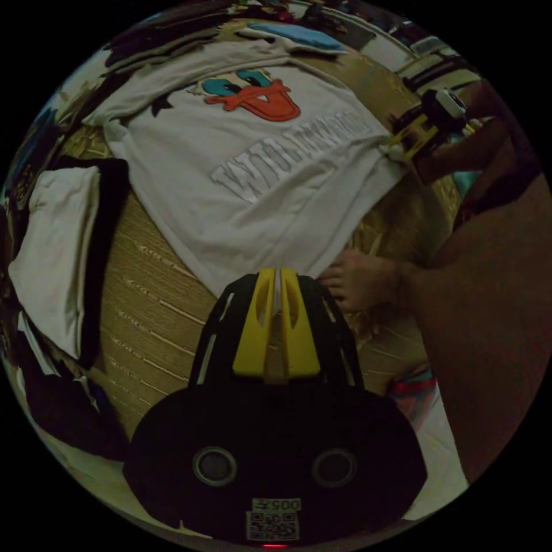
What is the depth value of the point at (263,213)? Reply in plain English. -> Looking through the camera, the point at (263,213) is about 0.197 metres away.
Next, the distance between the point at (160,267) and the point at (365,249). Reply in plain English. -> The distance from the point at (160,267) to the point at (365,249) is 0.315 metres.
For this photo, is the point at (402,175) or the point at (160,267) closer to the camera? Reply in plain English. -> Measured from the camera, the closer of the point at (402,175) and the point at (160,267) is the point at (160,267).
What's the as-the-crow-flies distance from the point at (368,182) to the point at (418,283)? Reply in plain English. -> As the crow flies, the point at (368,182) to the point at (418,283) is 0.193 metres.
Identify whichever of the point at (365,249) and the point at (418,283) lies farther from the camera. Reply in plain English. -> Of the two, the point at (365,249) and the point at (418,283), the farther is the point at (365,249).
